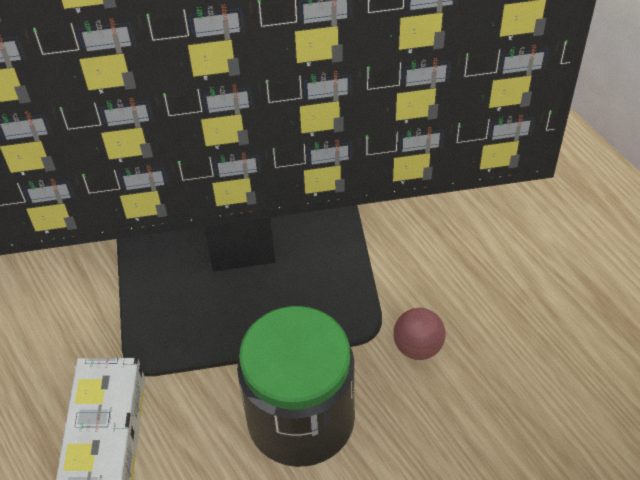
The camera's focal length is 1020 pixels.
The monitor located at x=263, y=143 closer than 1000 millimeters to the lens? Answer in JSON. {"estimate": true}
Need depth of the jar located at x=297, y=385 from the camera. In millimeters, please. Answer in JSON. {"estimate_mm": 713}
Between the jar located at x=297, y=385 and the ball located at x=419, y=333, how far is it? In millimeters, please. Answer in JSON. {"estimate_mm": 142}
what is distance of the spot at pixel x=5, y=451 to the camera
In millimeters, please. Answer in JSON. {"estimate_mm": 808}
Depth order question: does the spot at pixel x=432, y=35 come after the ball located at x=419, y=333 going away from the camera? Answer in JSON. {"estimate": false}
